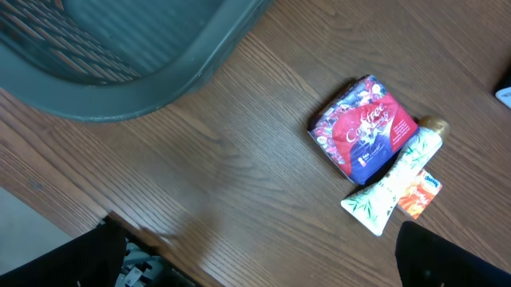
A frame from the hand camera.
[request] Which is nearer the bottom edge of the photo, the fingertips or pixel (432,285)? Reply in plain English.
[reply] Pixel (432,285) is nearer the bottom of the photo than the fingertips.
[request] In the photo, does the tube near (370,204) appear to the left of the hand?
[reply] No
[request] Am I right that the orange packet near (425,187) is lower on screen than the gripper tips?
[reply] No.
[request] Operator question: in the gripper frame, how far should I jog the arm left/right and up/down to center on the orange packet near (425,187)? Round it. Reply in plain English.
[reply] It's 11 inches right and 7 inches down in the gripper's frame.
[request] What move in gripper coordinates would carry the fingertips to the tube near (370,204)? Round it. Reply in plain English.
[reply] In the end effector's frame, the offset from the fingertips to the tube near (370,204) is 7 inches right, 7 inches down and 10 inches forward.
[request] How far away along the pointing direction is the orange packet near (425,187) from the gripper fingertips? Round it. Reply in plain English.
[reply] Looks like 11 inches.
